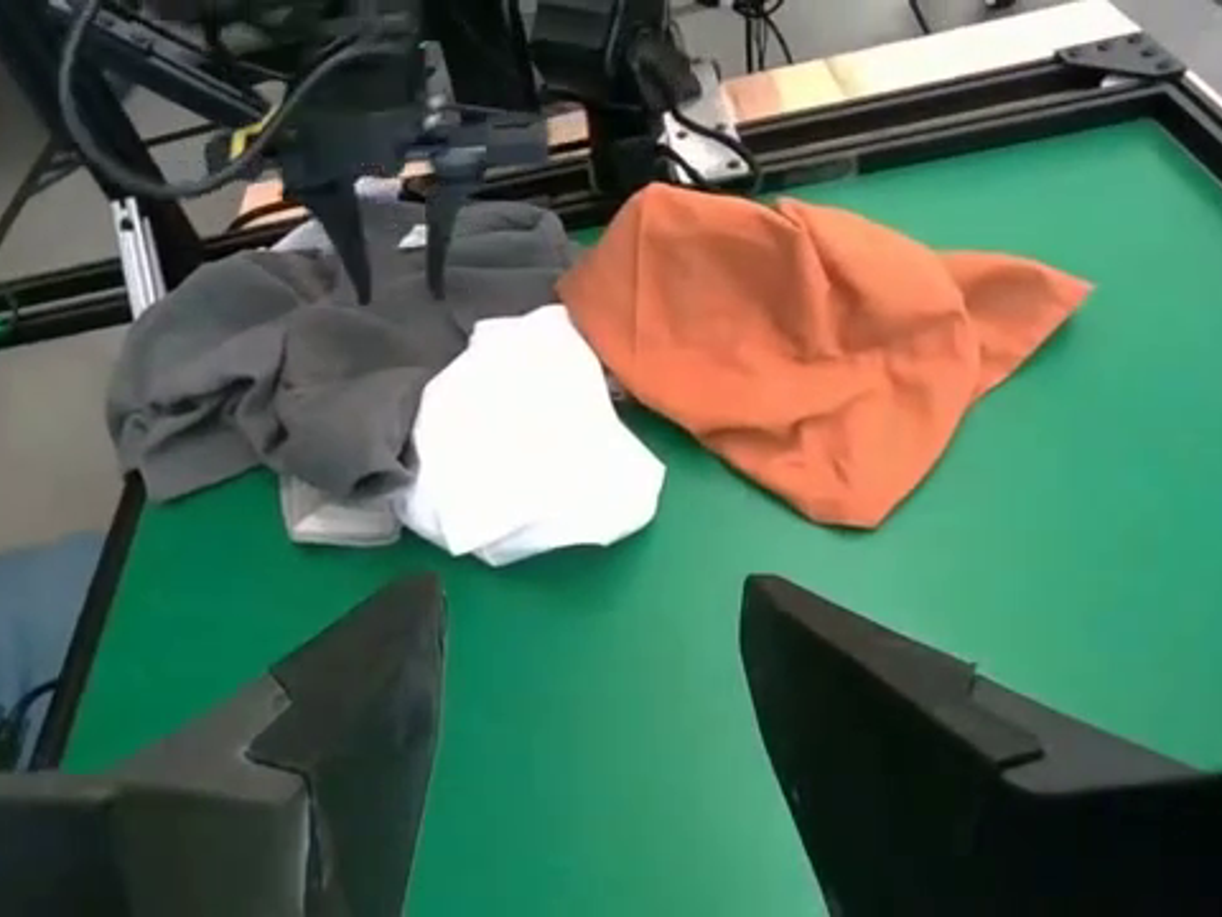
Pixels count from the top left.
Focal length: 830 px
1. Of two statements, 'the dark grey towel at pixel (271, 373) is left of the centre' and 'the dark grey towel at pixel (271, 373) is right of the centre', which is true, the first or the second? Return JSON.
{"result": "the first"}
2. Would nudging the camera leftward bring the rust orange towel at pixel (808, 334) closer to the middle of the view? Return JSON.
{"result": "no"}
